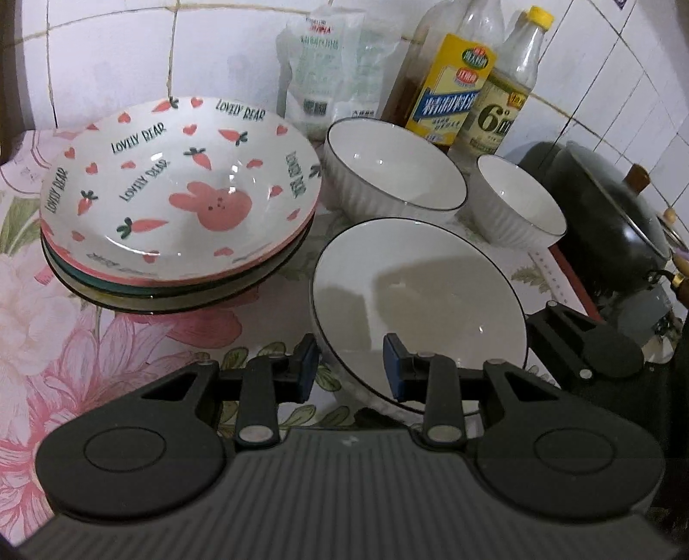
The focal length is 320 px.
- which nearer the dark lidded wok at (612, 215) vs the bunny-and-carrot plate at (180, 194): the bunny-and-carrot plate
- the bag at (332, 64) camera distance: 265 millimetres
- the large ribbed white bowl at (396, 168) depth (from camera): 285 millimetres
- range the bag at (332, 64) to the flowered tablecloth at (86, 344): 304 millimetres
- pixel (218, 203) distance from viewpoint: 205 millimetres
- sensor-to-flowered tablecloth at (86, 344) distance: 139 millimetres
- depth to pixel (211, 142): 242 millimetres
